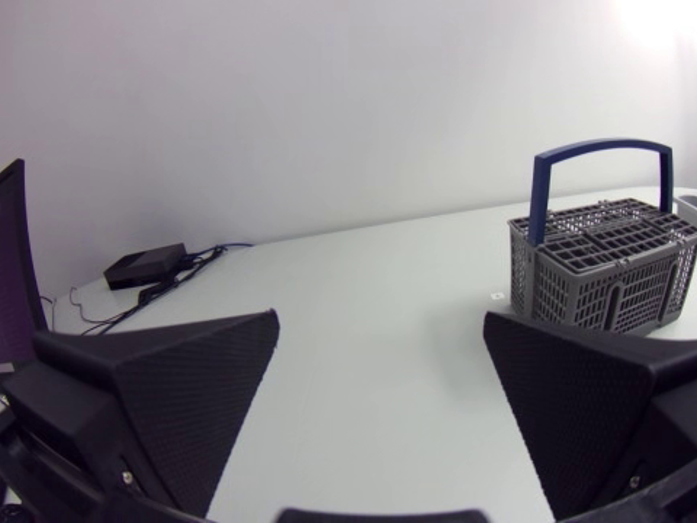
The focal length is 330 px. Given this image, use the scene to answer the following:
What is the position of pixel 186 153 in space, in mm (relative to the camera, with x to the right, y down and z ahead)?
(-420, -265, 737)

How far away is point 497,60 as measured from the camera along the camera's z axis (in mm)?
598

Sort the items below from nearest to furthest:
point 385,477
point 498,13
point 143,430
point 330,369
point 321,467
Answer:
point 143,430
point 385,477
point 321,467
point 330,369
point 498,13

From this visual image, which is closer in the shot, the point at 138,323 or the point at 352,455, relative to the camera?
the point at 352,455

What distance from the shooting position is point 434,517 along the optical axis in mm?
187

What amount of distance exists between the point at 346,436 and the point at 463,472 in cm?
11.4

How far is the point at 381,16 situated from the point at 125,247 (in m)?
0.959

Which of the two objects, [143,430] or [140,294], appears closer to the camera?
[143,430]

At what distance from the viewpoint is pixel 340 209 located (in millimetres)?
788

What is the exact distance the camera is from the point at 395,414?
292mm

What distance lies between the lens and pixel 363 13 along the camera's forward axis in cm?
57.5

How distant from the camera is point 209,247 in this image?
85.1cm

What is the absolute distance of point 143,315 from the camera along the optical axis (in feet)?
1.907

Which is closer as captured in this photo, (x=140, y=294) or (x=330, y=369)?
(x=330, y=369)

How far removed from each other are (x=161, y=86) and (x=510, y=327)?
2.966ft

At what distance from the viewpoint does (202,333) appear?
0.069 meters

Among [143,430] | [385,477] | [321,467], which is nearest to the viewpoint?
[143,430]

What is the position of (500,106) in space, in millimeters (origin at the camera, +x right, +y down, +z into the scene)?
(350, -360, 649)

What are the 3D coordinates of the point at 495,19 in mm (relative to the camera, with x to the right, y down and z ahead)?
(328, -556, 550)

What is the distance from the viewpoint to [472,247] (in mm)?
576

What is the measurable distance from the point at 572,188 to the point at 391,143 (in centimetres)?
51.4

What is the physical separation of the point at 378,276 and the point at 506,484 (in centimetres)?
39.7

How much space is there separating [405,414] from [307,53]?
2.327 ft
